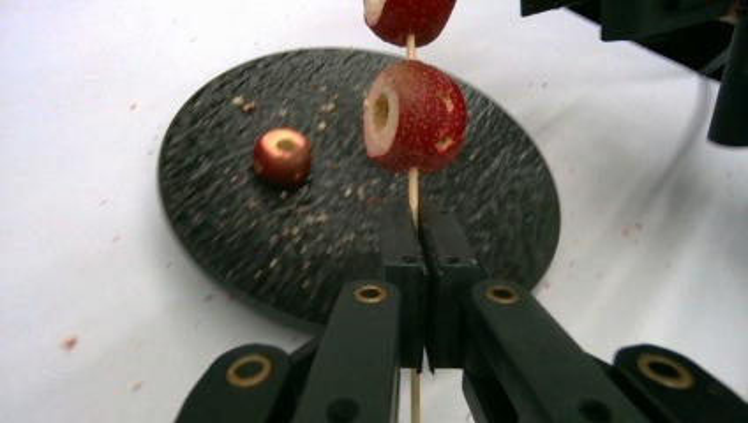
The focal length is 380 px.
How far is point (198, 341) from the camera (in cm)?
15.3
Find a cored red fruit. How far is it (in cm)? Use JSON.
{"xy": [413, 104], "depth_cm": 8.1}
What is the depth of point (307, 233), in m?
0.180
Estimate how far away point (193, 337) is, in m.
0.153
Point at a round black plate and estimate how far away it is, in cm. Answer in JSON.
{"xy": [284, 242], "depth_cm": 17.3}
